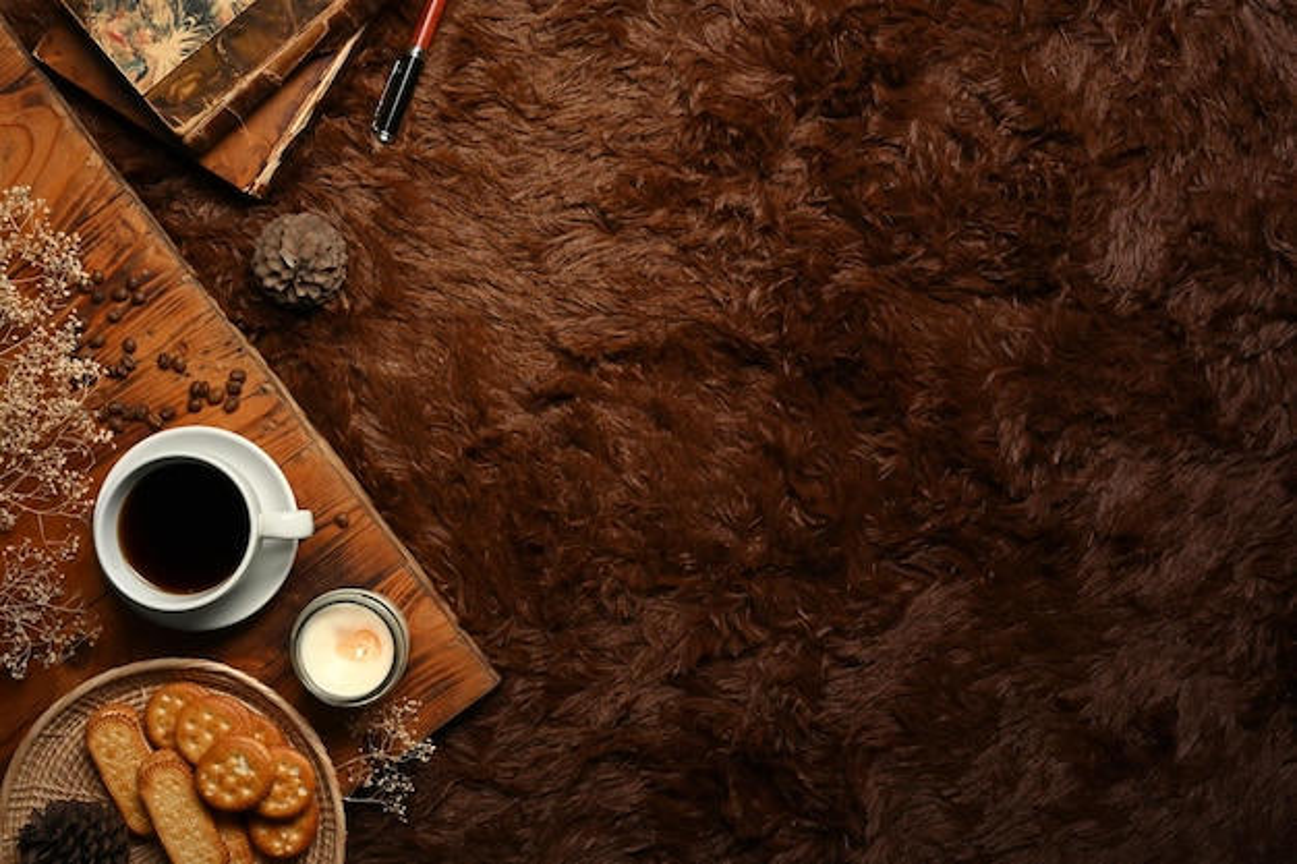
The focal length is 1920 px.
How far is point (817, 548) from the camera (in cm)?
137.4
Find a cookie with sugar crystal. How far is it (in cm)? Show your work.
Location: (121, 761)
Endpoints: (106, 705), (139, 836)
Size in the image = √((139 − 106)² + (836 − 705)²) = 135 px
Physical size ≈ 8.4 cm
Distance = focal length × physical size ÷ size in the image = 1920 × 8.4 ÷ 135 = 119.5 cm
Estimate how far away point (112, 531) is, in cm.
117.8
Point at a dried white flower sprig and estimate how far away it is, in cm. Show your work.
Location: (388, 757)
Endpoints: (378, 804), (398, 701)
Size in the image = √((398 − 378)² + (804 − 701)²) = 105 px
Physical size ≈ 7.0 cm
Distance = focal length × physical size ÷ size in the image = 1920 × 7.0 ÷ 105 = 128.0 cm
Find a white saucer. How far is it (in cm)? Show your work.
Location: (270, 548)
Endpoints: (210, 427), (241, 620)
Size in the image = √((241 − 210)² + (620 − 427)²) = 195 px
Physical size ≈ 12.2 cm
Distance = focal length × physical size ÷ size in the image = 1920 × 12.2 ÷ 195 = 120.1 cm
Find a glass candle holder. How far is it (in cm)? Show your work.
Location: (351, 647)
Endpoints: (301, 680), (398, 612)
Size in the image = √((398 − 301)² + (680 − 612)²) = 118 px
Physical size ≈ 7.6 cm
Distance = focal length × physical size ÷ size in the image = 1920 × 7.6 ÷ 118 = 123.7 cm
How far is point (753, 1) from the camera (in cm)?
136.9
